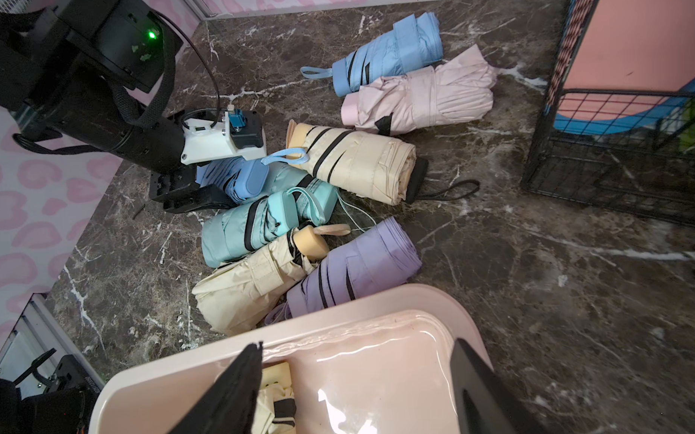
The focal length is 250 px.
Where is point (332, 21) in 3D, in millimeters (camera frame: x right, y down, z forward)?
(-29, -338, 463)

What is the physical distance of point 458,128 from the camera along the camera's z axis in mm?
319

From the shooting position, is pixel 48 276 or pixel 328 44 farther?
pixel 48 276

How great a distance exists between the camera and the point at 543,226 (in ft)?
0.848

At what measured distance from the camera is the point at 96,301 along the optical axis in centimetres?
46.0

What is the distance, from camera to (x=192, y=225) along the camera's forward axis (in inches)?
16.94

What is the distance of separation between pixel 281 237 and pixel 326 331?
6.20 inches

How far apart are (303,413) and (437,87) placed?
375mm

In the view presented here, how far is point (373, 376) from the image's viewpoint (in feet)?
0.884

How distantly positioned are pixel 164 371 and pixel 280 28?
569 mm

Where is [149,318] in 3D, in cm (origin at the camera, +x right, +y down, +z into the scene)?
(-32.3, 15.3, 40.4)

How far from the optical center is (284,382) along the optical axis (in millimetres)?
274

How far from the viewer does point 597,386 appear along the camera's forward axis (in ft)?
0.700

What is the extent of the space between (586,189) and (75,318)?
2.653 ft

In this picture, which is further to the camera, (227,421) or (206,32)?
(206,32)

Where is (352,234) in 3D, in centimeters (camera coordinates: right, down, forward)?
(0.6, 2.1, 32.7)

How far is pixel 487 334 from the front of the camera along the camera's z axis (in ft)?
0.813

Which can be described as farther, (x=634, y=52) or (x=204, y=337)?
(x=204, y=337)

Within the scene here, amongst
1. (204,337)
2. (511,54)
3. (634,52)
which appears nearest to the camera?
(634,52)

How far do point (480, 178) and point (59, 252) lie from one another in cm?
84.2

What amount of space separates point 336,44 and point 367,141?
27.3cm

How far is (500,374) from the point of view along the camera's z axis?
0.236 meters

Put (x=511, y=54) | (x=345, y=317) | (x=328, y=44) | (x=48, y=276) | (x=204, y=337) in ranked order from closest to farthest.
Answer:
(x=345, y=317), (x=511, y=54), (x=204, y=337), (x=328, y=44), (x=48, y=276)
